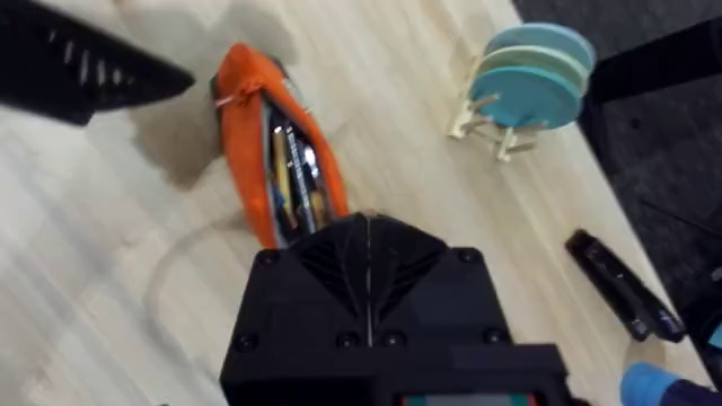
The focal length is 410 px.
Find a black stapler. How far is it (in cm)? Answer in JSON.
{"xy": [621, 287], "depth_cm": 52.1}
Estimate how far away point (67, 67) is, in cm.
17.9
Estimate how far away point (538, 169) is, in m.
0.530
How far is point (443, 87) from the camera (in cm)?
49.4
